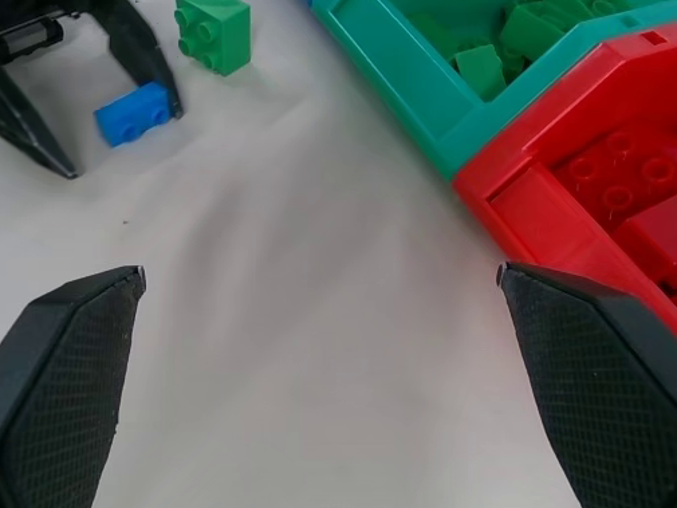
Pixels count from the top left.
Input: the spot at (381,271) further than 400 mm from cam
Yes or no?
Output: no
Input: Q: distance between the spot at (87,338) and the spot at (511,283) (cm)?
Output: 7.5 cm
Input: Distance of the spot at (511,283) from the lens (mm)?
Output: 104 mm
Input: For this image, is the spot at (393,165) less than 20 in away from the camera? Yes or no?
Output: yes
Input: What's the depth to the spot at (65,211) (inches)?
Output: 8.0 in
